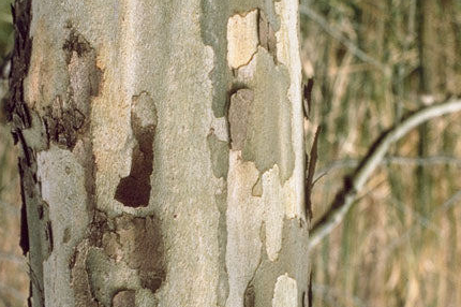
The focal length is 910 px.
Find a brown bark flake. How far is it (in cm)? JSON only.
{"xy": [139, 154], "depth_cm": 73.3}
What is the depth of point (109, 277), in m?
0.730
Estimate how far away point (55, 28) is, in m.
0.751
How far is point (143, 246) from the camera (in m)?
0.730
